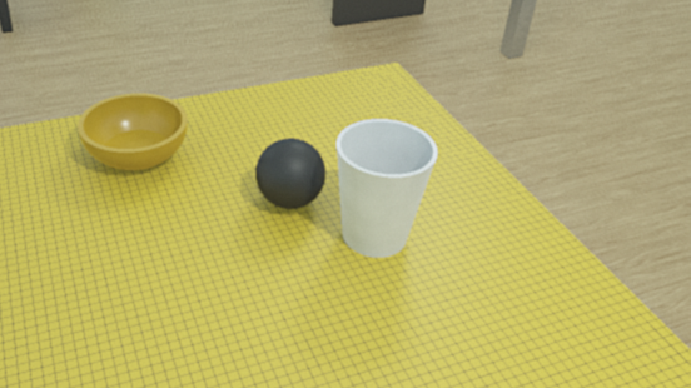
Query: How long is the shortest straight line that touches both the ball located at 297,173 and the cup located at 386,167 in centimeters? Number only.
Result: 2.3
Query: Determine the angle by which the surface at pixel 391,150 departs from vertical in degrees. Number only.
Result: 7
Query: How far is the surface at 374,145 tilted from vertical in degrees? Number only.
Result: 7
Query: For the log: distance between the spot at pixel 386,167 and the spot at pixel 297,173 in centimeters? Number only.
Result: 8.1
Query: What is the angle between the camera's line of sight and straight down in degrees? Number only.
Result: 51
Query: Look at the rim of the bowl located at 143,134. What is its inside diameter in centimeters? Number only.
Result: 9.8
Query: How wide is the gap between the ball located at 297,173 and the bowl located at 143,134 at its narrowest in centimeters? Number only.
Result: 8.7
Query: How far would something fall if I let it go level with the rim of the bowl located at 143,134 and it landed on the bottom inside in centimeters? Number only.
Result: 3.3
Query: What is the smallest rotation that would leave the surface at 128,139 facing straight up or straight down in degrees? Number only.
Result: 0
